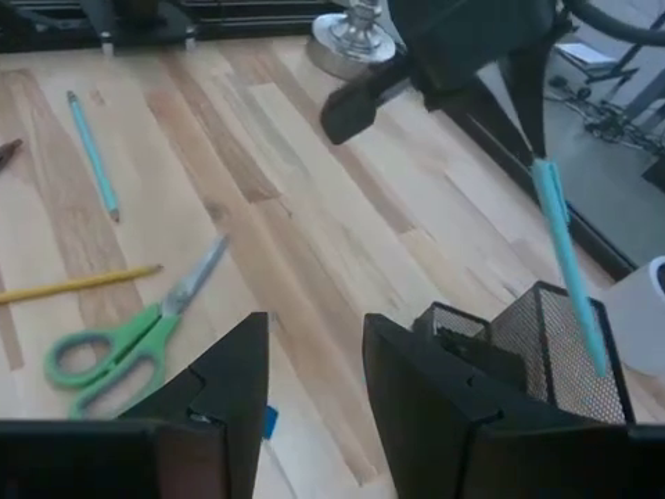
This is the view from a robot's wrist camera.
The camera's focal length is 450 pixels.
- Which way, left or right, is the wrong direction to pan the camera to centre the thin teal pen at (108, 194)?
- Right.
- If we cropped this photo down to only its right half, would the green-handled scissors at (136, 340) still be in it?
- No.
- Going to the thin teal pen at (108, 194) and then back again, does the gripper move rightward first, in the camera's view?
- No.
